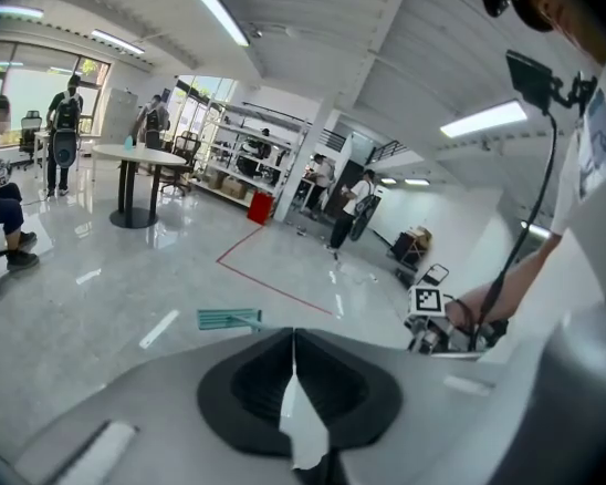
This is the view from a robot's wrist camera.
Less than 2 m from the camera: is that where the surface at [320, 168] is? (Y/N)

N

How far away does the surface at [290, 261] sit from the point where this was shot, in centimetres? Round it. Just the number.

200

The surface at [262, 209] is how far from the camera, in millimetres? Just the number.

2600

